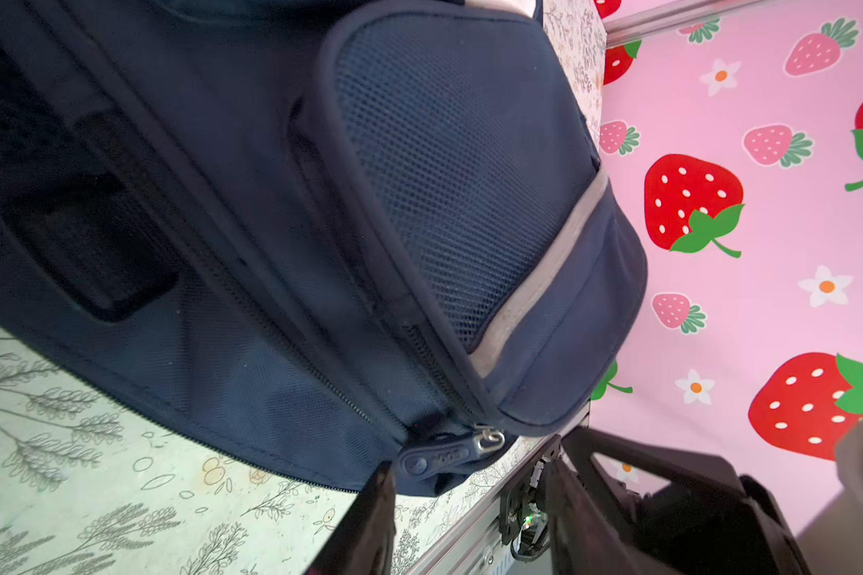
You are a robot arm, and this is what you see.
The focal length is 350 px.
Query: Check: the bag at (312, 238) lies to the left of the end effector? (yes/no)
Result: Yes
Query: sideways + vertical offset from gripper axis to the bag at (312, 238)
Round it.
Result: Left by 4 cm and up by 5 cm
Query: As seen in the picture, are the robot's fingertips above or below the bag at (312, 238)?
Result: Below
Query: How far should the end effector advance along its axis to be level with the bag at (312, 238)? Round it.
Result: 3 cm
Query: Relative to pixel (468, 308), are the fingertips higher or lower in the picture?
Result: Lower
